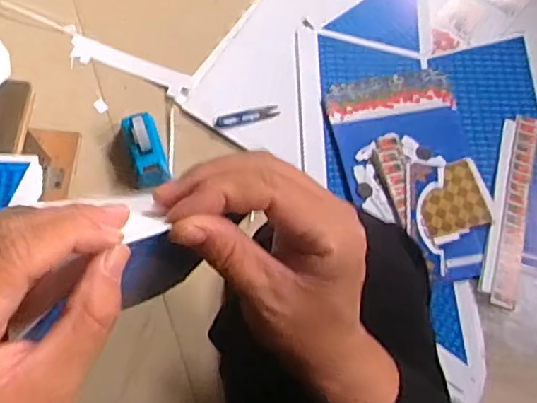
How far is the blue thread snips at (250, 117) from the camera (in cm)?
90.7
